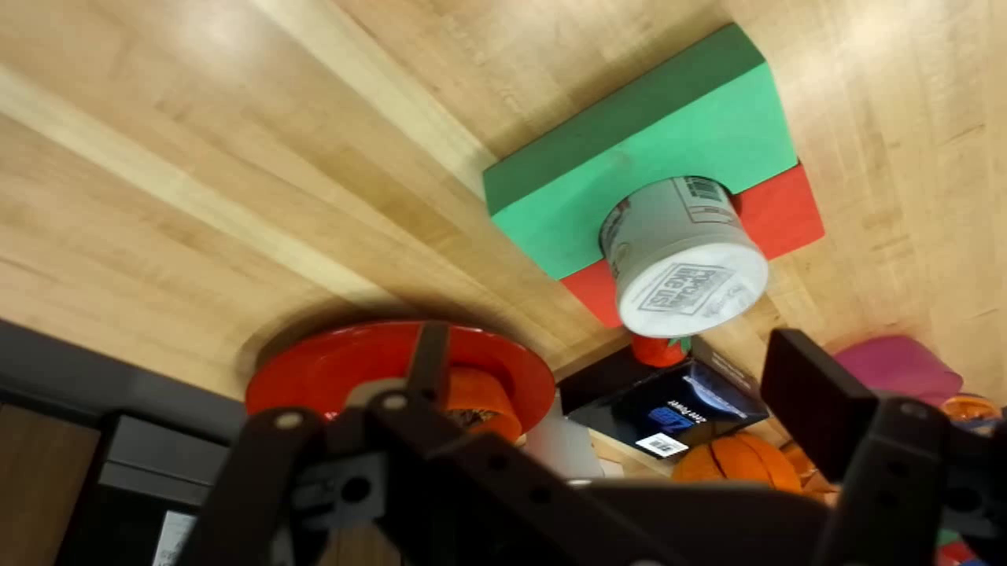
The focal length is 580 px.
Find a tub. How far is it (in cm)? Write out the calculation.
Location: (691, 290)
Edges: (616, 296), (743, 227)
Span in the image = sqrt((743 - 616)^2 + (296 - 227)^2) = 145 px
True span: about 7.2 cm
Depth = focal length * true span / span in the image = 580 * 7.2 / 145 = 28.8 cm
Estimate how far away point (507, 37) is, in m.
0.273
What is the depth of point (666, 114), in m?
0.274
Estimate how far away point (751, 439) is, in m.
0.624
